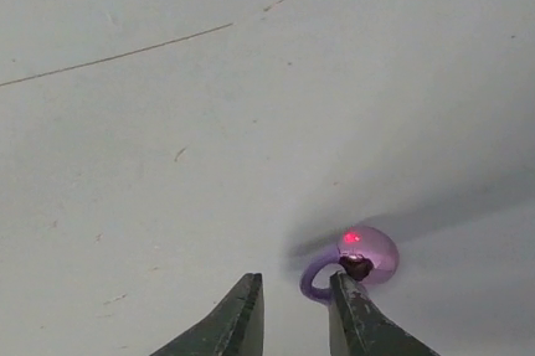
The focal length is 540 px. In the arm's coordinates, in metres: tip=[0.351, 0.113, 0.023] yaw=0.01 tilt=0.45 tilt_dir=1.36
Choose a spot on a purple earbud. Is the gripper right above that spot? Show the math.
Purple earbud: pixel (364, 251)
Going straight down, the gripper lands at: (292, 264)
Gap right in the image ~ 0.021 m
Gap up in the image ~ 0.005 m
Image right, in the arm's axes = (cos(yaw), sin(yaw)) = (cos(0.01), sin(0.01)) = (1.000, 0.010)
Image up, in the arm's axes = (-sin(yaw), cos(yaw)) = (-0.010, 1.000)
Move = gap right * image right + gap up * image up = 0.021 * (1.000, 0.010) + 0.005 * (-0.010, 1.000) = (0.021, 0.005) m
New position = tip + move = (0.351, 0.113) + (0.021, 0.005) = (0.372, 0.118) m
Length of the move = sqrt(0.021**2 + 0.005**2) = 0.022 m
Lined up (within 0.02 m)? 0.022 >= 0.02, so no
